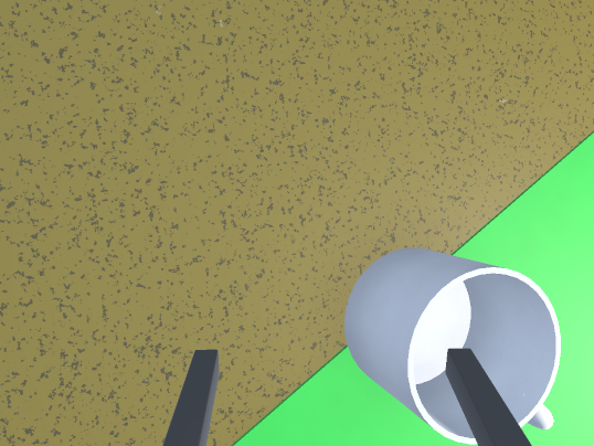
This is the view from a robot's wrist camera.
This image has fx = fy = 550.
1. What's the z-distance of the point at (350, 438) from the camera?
The point at (350, 438) is at a depth of 34.3 cm.
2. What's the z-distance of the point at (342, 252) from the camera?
The point at (342, 252) is at a depth of 33.4 cm.
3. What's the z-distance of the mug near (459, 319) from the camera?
The mug near (459, 319) is at a depth of 35.6 cm.
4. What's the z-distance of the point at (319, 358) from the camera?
The point at (319, 358) is at a depth of 33.5 cm.
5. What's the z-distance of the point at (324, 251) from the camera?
The point at (324, 251) is at a depth of 33.0 cm.
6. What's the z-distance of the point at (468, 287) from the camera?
The point at (468, 287) is at a depth of 35.2 cm.
